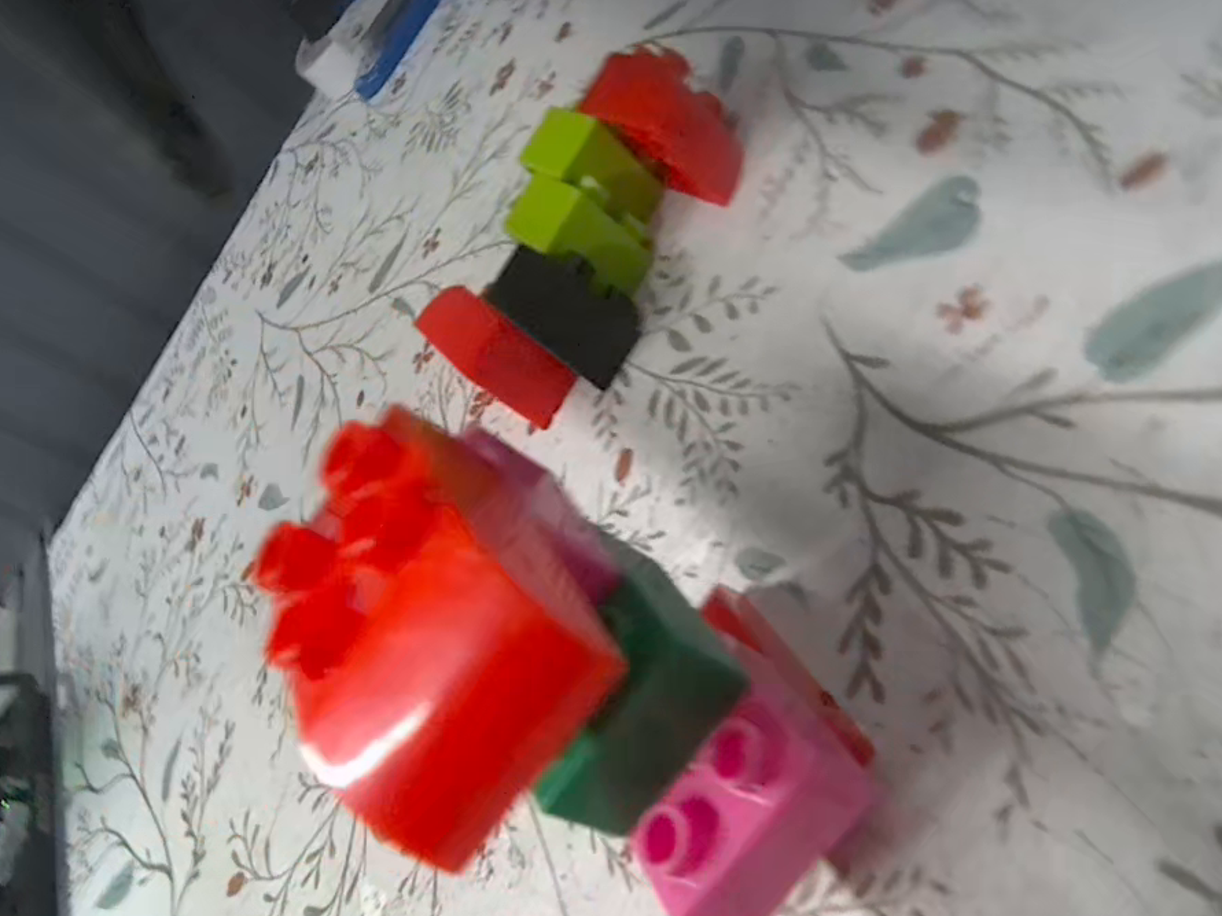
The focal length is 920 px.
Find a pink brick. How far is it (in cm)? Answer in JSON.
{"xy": [770, 795], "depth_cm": 13.1}
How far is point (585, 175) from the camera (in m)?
0.268
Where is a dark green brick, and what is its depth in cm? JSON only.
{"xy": [641, 738], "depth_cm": 13.0}
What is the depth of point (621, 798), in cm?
13.3
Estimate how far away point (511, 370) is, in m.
0.264
